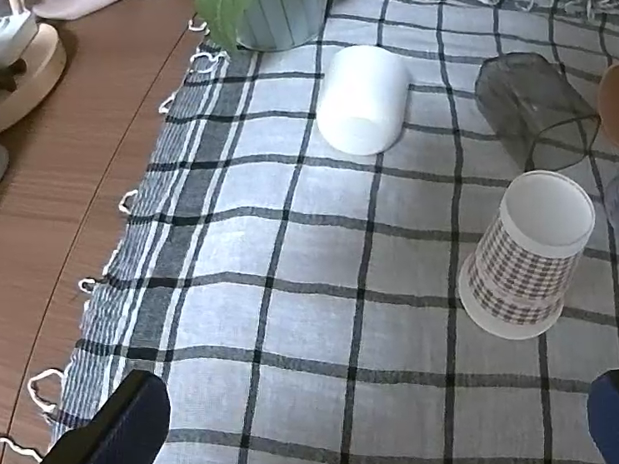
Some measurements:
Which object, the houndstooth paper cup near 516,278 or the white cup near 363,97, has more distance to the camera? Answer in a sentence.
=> Of the houndstooth paper cup near 516,278 and the white cup near 363,97, the more remote from the camera is the white cup.
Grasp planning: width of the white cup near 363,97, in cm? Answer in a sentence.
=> The span of the white cup near 363,97 from edge to edge is 6.3 cm.
